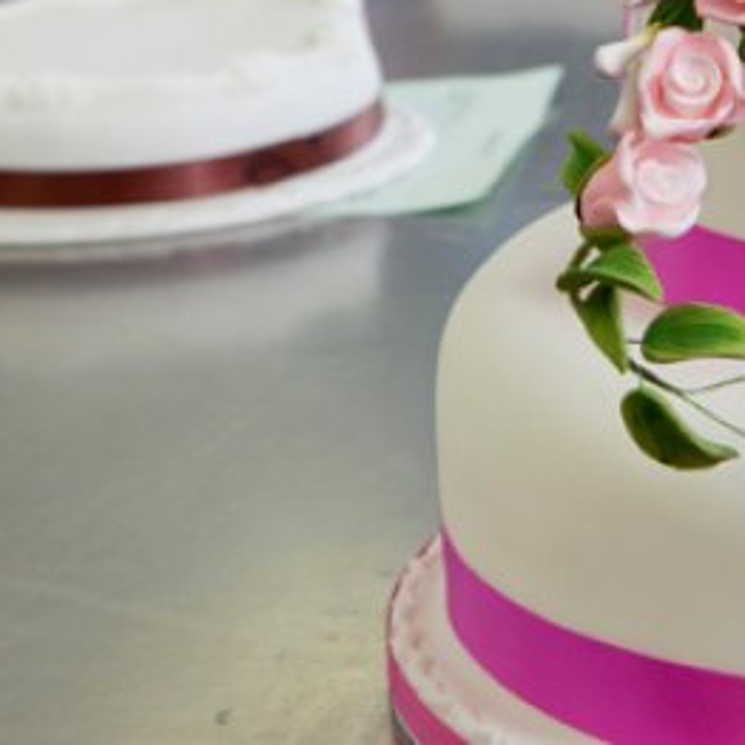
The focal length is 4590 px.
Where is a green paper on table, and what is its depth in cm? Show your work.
Position in the image: (462, 137)
Endpoints: (345, 214), (561, 69)
Apparent size = √((561 − 345)² + (214 − 69)²) = 260 px
Actual size ≈ 11.0 cm
Distance from the camera = focal length × actual size / apparent size = 4590 × 11.0 / 260 = 194.2 cm
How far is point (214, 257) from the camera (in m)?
1.761
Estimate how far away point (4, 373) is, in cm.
162.6
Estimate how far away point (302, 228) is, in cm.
179.2
